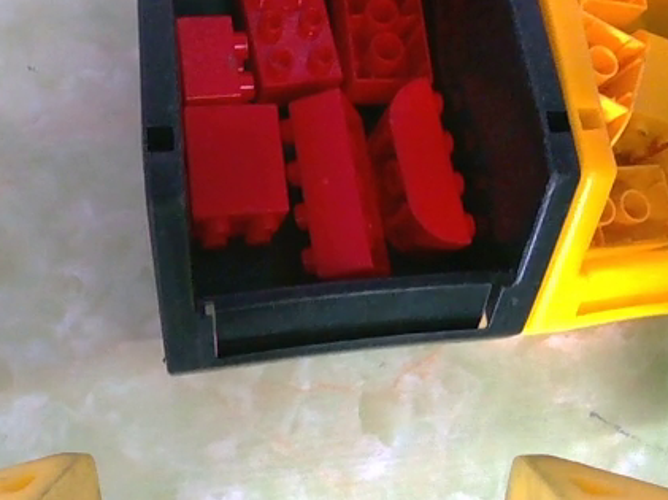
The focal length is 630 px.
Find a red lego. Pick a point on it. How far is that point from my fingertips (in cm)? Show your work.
Where the fingertips would meet: pixel (302, 446), depth ~ 9.5 cm
Red lego: pixel (297, 62), depth ~ 22.6 cm
Forward = object depth - fingertip depth = 22.6 - 9.5 = 13.1 cm
Right of the fingertips ~ 0.0 cm
Down from the fingertips ~ -9.8 cm
Total distance = sqrt(forward**2 + right**2 + down**2) = sqrt(13.1**2 + 0.0**2 + (-9.8)**2) = 16.4 cm
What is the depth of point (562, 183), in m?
0.17
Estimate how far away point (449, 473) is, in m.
0.23
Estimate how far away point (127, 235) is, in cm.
22.8
